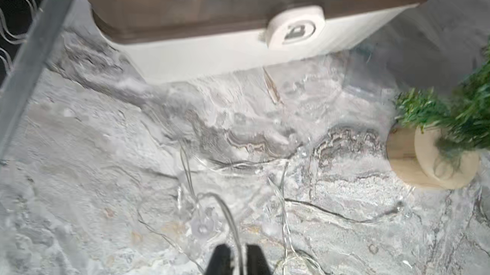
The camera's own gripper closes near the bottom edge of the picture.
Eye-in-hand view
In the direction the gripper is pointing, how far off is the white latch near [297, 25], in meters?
0.160 meters
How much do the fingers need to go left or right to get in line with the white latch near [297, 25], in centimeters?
right by 4.7 centimeters
